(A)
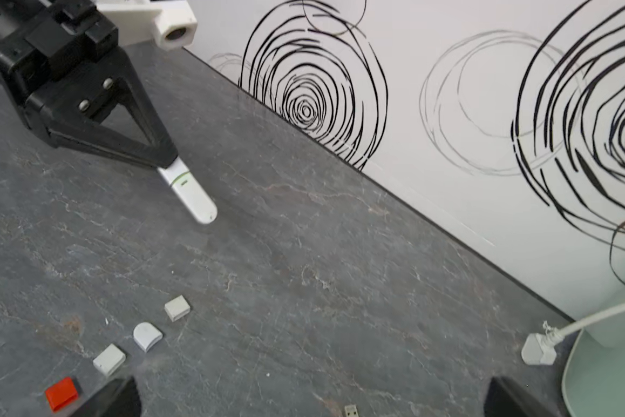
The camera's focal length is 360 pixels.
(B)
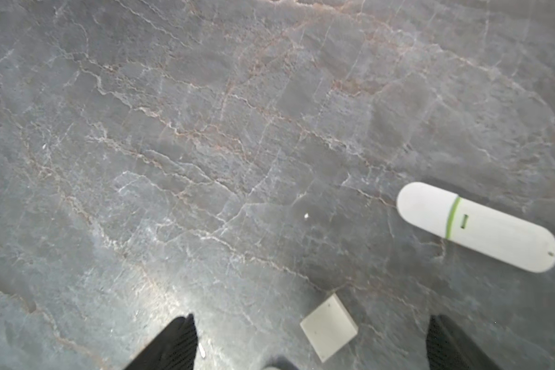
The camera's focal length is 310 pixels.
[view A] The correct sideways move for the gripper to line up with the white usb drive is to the left.
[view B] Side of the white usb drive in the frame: right.
